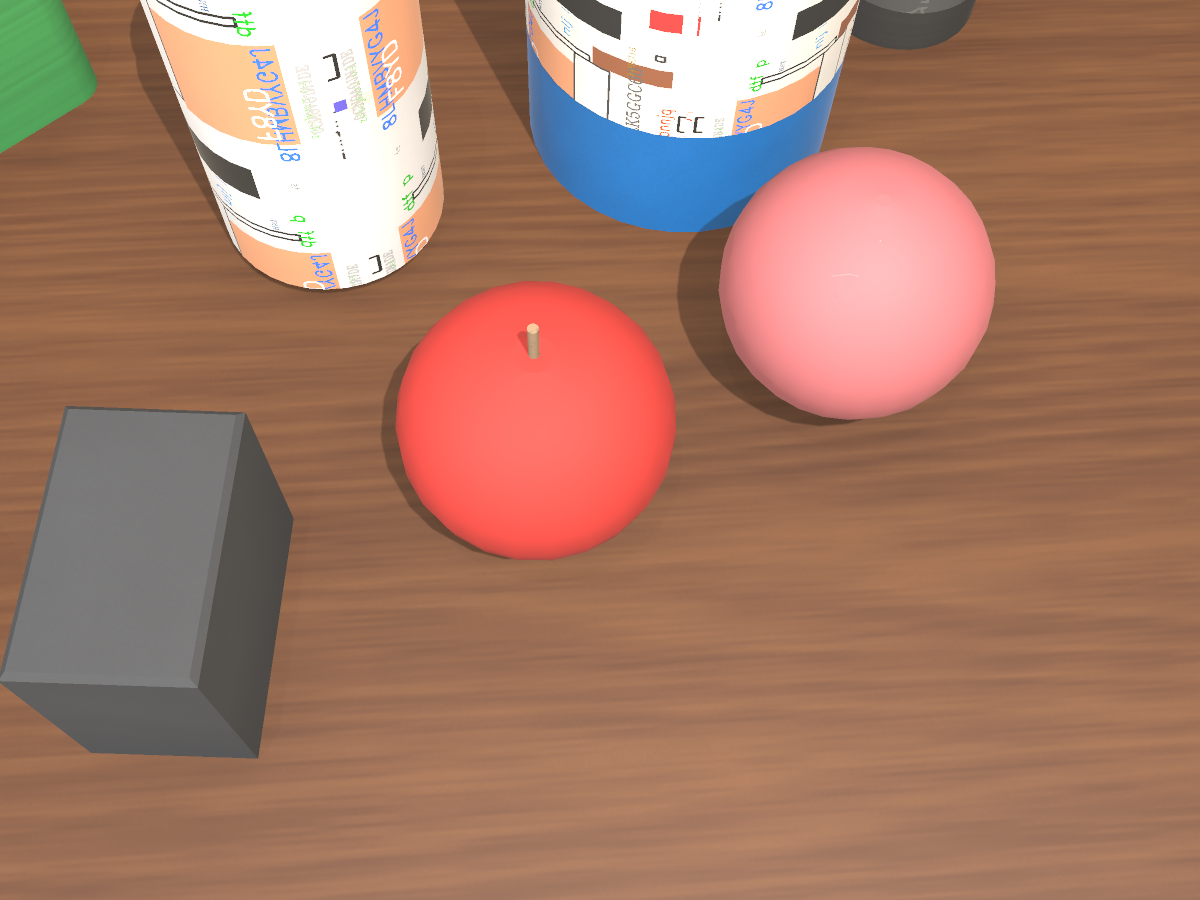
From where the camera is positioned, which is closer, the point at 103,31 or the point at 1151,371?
the point at 1151,371

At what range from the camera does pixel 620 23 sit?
1.005ft

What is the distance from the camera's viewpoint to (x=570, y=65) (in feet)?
1.085

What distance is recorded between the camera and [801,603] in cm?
32.1

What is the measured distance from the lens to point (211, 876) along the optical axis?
0.946ft

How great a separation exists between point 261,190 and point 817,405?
14.4 cm

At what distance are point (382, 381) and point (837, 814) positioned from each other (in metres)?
0.158

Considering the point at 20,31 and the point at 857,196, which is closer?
the point at 857,196

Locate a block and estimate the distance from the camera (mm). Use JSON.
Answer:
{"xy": [153, 584], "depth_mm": 258}

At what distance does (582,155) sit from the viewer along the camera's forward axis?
0.357 m

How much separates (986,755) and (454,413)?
14.7 cm

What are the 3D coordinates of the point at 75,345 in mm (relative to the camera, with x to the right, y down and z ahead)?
(-140, -28, 349)

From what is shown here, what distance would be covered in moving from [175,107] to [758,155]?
17.4cm

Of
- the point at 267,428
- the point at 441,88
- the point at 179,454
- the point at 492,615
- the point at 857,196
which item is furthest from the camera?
the point at 441,88

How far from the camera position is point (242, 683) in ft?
0.928

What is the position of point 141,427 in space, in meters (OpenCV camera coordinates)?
(-0.096, -0.005, 0.273)

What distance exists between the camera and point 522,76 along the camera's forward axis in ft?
1.298

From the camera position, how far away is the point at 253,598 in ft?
0.950
